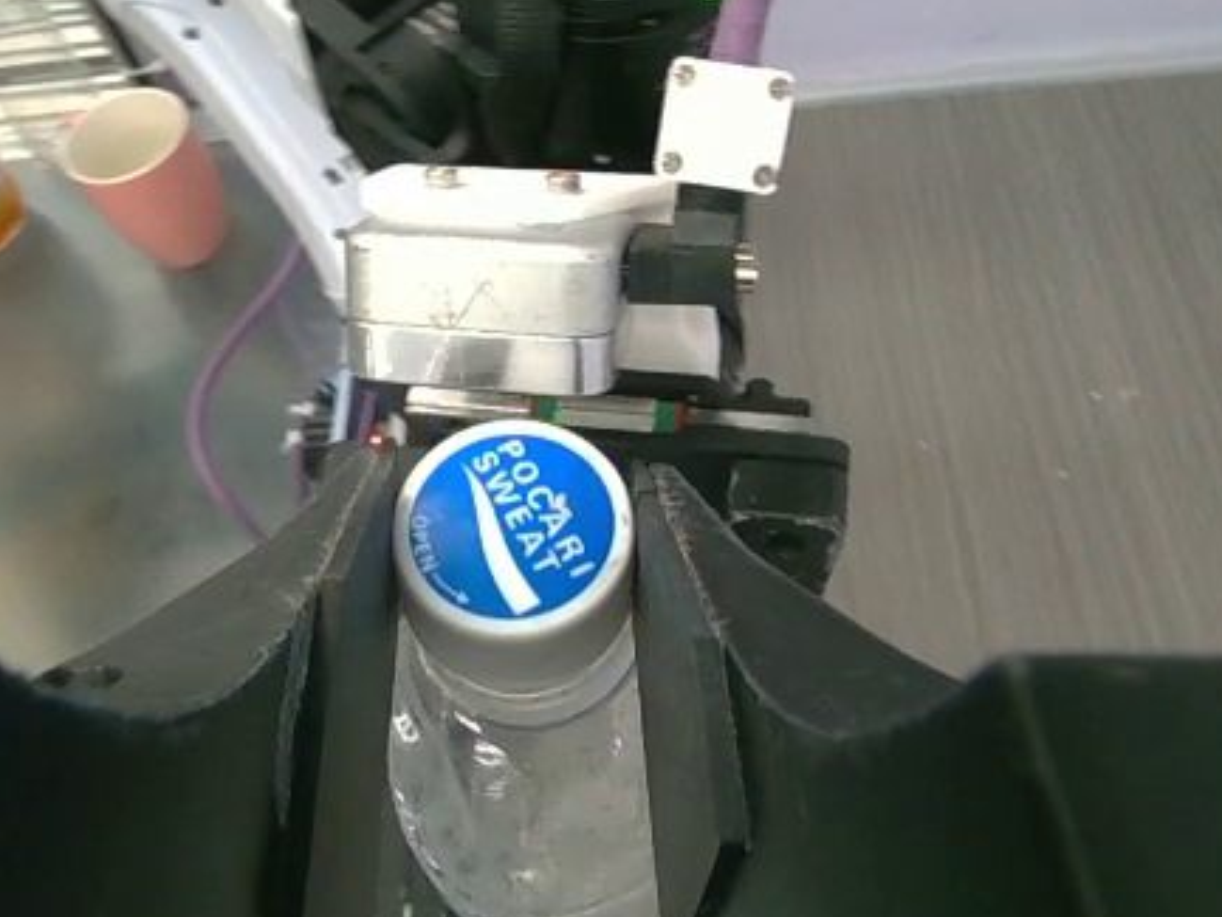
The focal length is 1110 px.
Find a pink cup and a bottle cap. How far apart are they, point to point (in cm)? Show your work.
Pink cup: pixel (134, 153), depth: about 72.5 cm
Bottle cap: pixel (517, 512), depth: about 12.6 cm
Gap in the image plane: about 30.4 cm
Depth gap = 72.5 - 12.6 = 59.9 cm
Total distance = sqrt(gap in the image plane^2 + depth gap^2) = sqrt(30.4^2 + 59.9^2) = 67.2 cm
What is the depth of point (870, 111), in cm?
75.3
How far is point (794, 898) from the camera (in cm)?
6.3
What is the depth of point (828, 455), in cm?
20.2
